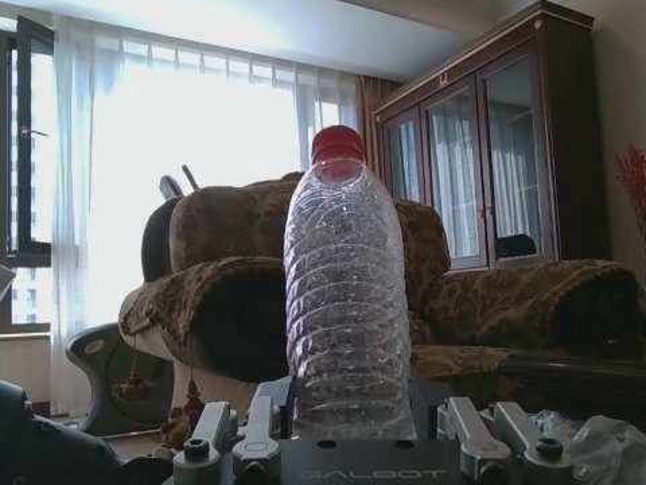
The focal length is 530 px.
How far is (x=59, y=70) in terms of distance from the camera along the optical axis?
3.114 meters

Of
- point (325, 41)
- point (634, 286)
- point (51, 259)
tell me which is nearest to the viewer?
point (634, 286)

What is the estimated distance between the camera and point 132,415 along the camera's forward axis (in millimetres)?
2295

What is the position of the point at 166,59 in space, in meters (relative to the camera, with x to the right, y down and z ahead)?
(-1.006, -1.170, 3.446)

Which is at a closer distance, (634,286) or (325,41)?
(634,286)

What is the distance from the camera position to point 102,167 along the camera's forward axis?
3.180 metres

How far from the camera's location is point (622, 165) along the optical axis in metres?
2.425

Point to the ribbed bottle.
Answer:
(345,305)

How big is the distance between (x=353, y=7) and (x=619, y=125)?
1.581 metres

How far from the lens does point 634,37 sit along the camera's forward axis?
265.2 centimetres

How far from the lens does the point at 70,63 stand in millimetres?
3148

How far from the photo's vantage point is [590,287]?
126.7cm

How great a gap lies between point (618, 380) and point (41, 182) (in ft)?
10.645

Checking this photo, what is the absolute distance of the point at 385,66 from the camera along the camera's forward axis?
3.896 metres

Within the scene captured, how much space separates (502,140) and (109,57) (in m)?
2.395

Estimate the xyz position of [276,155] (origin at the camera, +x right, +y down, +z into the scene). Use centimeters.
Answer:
(-32.4, -60.5, 373.4)

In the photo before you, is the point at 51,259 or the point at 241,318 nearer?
the point at 241,318

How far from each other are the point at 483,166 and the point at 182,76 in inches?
78.74
